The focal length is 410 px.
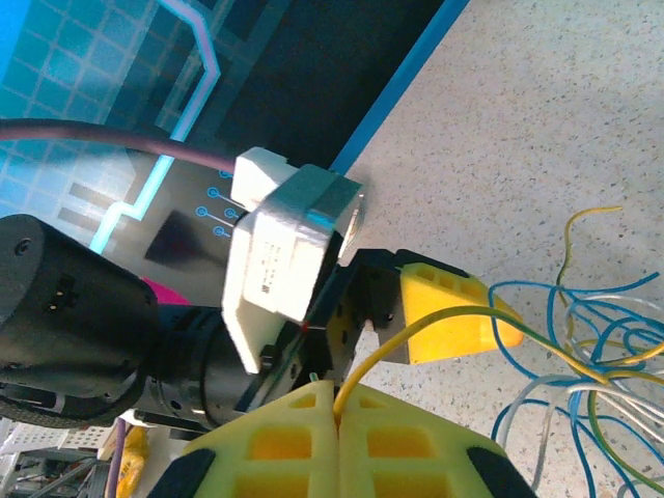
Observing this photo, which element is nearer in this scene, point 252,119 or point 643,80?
point 643,80

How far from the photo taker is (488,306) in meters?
0.190

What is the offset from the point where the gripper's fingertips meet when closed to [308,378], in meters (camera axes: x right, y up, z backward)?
(-0.012, -0.017, -0.075)

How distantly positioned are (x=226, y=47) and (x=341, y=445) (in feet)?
1.850

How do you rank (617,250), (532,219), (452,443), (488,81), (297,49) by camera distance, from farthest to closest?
(297,49), (488,81), (532,219), (617,250), (452,443)

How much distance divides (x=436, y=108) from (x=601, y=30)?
170 millimetres

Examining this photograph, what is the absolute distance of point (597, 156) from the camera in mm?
281

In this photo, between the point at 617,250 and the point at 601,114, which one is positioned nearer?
the point at 617,250

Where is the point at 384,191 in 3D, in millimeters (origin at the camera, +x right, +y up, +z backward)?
(60, 72, -476)

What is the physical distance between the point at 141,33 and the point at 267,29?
153 millimetres

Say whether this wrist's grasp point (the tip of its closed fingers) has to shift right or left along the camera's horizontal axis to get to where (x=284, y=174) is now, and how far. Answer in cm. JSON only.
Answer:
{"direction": "left", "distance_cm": 1.9}

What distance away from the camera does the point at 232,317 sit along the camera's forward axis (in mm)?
140

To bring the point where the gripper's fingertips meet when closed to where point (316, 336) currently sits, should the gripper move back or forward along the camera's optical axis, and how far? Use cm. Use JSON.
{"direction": "forward", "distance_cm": 7.0}

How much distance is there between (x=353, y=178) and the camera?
0.547 metres

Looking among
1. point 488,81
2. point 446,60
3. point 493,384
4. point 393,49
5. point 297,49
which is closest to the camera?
point 493,384

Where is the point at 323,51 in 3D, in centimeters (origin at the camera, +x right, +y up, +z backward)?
(-1.4, 27.8, -55.7)

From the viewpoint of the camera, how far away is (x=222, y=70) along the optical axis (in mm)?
535

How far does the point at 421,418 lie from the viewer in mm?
72

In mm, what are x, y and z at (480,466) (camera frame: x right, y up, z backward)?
(21, -31, -58)

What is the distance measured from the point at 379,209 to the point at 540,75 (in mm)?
204

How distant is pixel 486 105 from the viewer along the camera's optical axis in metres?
0.395

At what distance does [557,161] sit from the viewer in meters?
0.306

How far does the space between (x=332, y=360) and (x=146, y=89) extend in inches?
19.67

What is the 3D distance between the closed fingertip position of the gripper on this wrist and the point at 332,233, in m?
0.053

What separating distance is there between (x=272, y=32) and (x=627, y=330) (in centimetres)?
51.1

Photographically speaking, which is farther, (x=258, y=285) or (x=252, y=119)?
(x=252, y=119)

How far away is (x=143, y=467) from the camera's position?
0.712 metres
